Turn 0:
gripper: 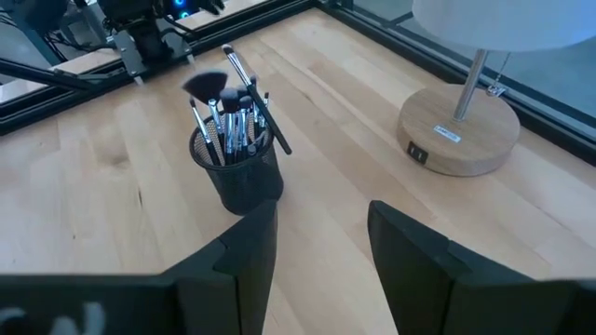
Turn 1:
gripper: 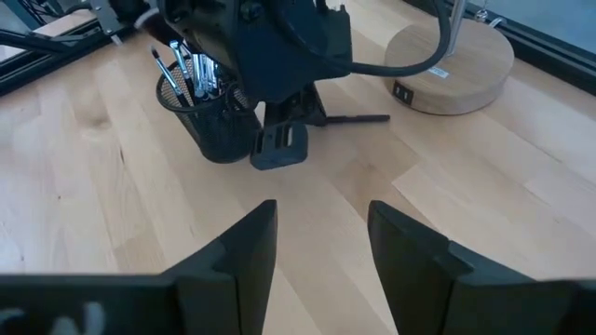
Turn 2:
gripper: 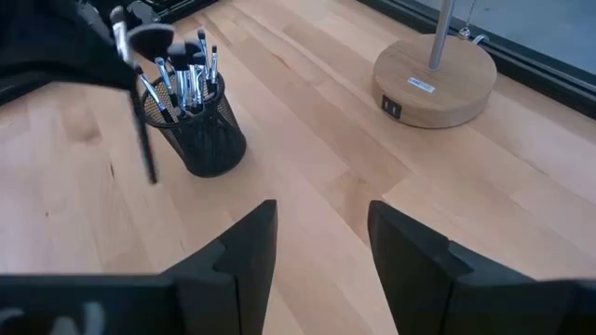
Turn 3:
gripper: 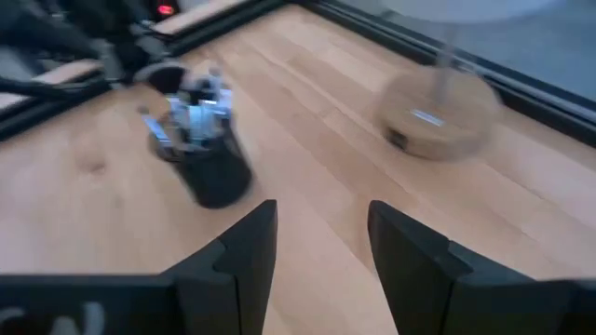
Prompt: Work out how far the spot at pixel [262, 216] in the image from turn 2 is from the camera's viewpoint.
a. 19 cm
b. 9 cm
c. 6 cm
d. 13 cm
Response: b. 9 cm

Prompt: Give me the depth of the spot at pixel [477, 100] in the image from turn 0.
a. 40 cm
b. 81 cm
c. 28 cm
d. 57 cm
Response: a. 40 cm

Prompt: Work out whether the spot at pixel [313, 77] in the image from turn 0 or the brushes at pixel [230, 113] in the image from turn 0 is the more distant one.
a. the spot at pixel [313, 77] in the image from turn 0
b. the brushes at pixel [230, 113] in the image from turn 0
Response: a. the spot at pixel [313, 77] in the image from turn 0

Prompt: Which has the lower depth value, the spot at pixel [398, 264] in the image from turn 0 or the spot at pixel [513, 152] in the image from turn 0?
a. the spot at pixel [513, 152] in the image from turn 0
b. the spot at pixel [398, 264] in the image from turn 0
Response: b. the spot at pixel [398, 264] in the image from turn 0

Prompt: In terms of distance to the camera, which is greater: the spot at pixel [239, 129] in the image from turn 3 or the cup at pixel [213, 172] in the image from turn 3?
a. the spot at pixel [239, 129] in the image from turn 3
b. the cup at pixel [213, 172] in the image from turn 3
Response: a. the spot at pixel [239, 129] in the image from turn 3

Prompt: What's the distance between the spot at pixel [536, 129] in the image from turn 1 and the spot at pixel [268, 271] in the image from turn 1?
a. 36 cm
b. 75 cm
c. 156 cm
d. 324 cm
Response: a. 36 cm

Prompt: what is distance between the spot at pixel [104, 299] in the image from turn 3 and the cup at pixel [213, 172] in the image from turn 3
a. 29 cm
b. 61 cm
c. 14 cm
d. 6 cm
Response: a. 29 cm

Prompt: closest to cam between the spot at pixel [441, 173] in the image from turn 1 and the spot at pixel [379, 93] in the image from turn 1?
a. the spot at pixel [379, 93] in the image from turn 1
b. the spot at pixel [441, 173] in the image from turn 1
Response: b. the spot at pixel [441, 173] in the image from turn 1

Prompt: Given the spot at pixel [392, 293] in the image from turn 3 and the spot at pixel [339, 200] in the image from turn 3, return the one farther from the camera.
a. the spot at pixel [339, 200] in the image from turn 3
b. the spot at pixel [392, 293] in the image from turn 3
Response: a. the spot at pixel [339, 200] in the image from turn 3

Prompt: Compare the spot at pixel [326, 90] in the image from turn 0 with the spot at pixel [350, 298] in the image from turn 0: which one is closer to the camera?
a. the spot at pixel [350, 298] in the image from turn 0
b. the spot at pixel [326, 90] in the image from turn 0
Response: a. the spot at pixel [350, 298] in the image from turn 0

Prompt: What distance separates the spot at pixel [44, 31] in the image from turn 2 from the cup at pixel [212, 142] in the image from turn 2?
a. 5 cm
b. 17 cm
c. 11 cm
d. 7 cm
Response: b. 17 cm

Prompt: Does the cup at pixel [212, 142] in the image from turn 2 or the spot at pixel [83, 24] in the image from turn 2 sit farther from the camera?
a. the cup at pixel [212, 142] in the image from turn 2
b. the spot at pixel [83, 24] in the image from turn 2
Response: a. the cup at pixel [212, 142] in the image from turn 2

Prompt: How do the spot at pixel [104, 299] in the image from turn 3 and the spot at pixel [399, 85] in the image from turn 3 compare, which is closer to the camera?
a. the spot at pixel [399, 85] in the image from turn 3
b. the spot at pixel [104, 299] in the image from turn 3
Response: b. the spot at pixel [104, 299] in the image from turn 3

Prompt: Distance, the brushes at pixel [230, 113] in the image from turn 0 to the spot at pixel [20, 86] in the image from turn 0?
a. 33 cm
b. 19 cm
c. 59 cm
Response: c. 59 cm

